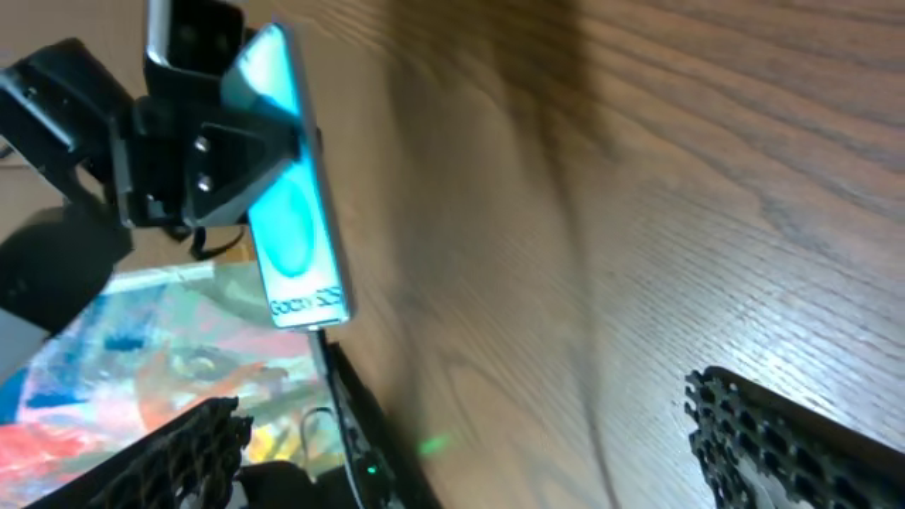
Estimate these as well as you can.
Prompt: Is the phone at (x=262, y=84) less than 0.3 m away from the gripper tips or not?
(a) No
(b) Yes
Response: b

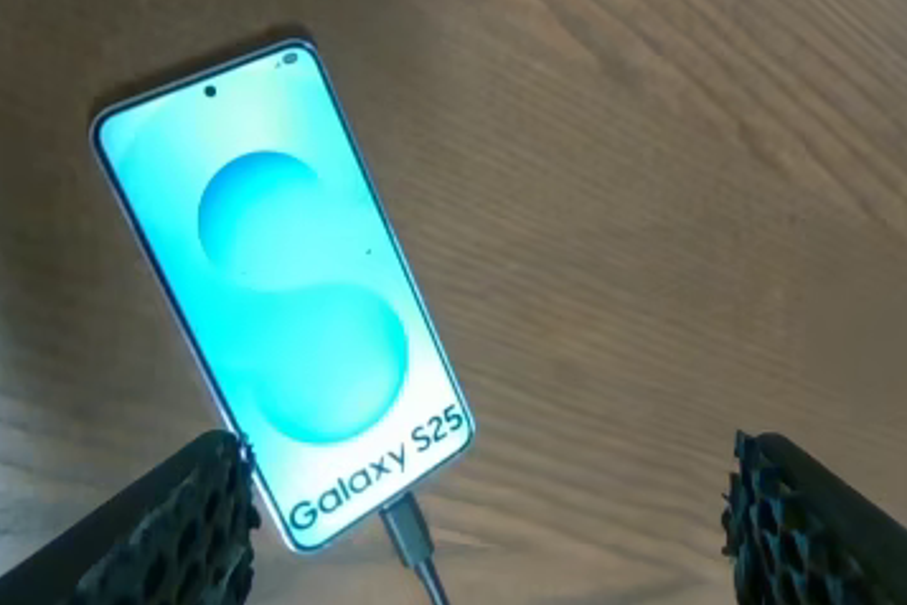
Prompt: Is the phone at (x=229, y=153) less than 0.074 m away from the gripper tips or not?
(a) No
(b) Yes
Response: a

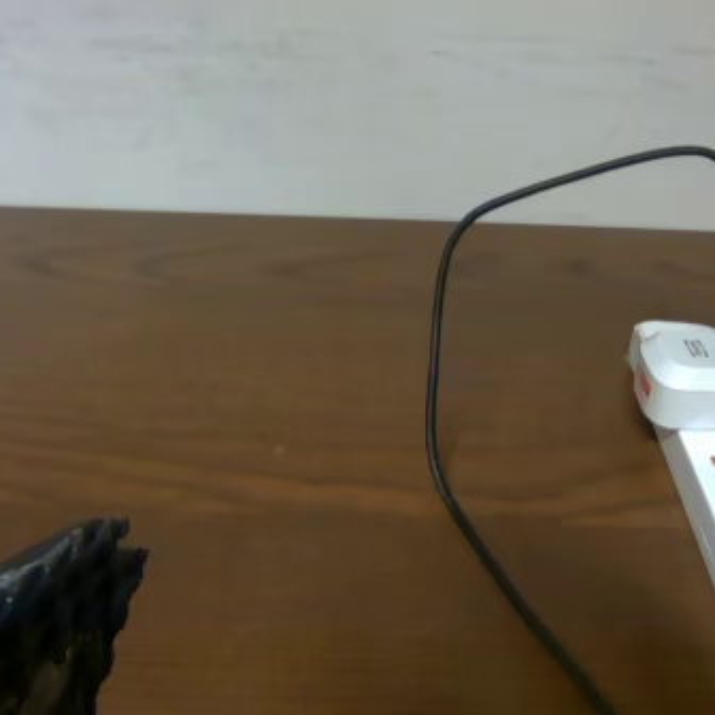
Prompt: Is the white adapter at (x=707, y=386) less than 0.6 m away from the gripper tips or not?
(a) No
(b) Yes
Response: b

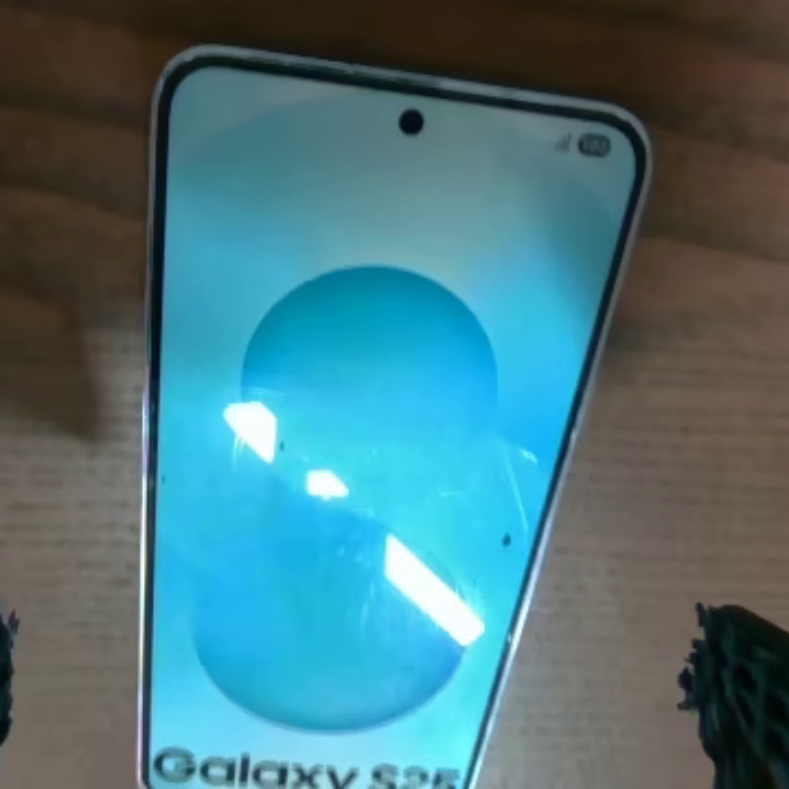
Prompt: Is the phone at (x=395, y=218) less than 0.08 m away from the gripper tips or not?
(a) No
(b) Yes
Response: b

